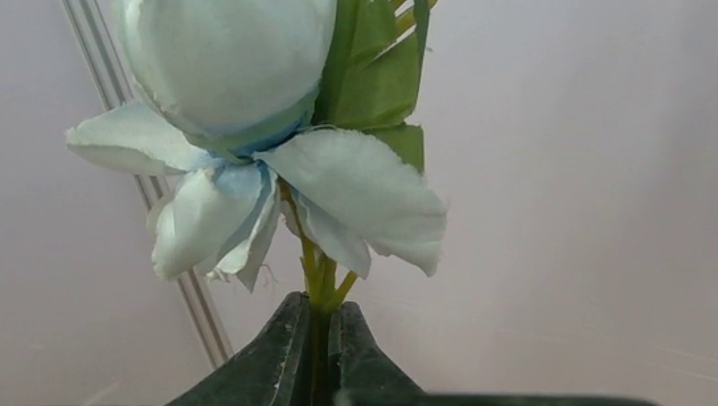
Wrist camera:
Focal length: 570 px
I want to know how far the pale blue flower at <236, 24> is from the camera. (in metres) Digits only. 0.093
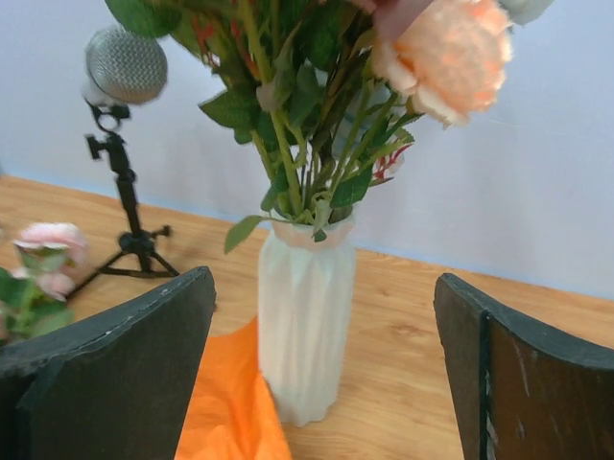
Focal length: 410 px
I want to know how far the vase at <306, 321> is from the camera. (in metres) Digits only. 0.322
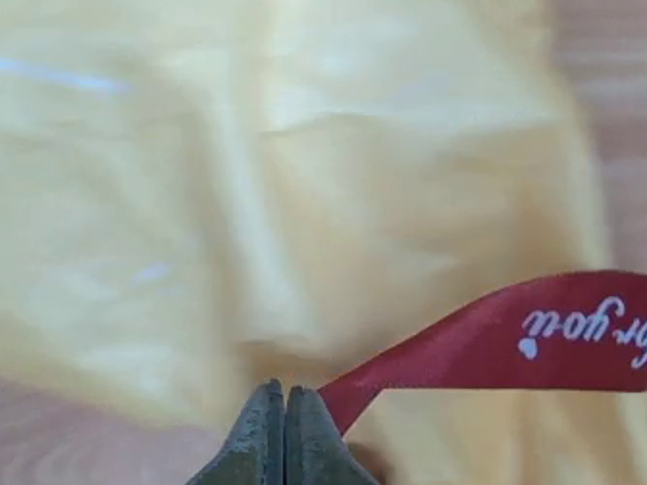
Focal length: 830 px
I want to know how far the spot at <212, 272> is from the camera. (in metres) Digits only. 0.173
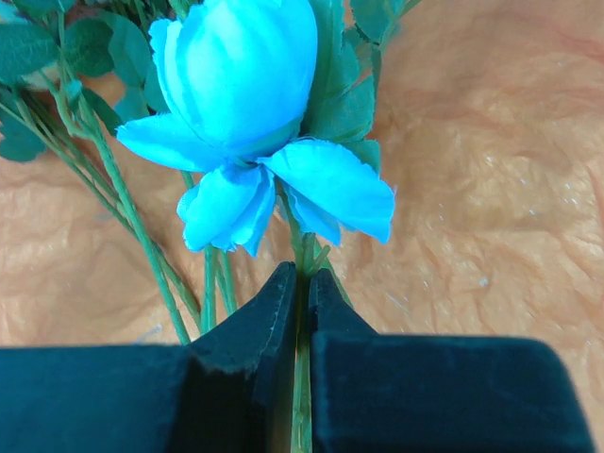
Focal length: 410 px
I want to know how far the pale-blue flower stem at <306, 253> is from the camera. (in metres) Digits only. 0.127
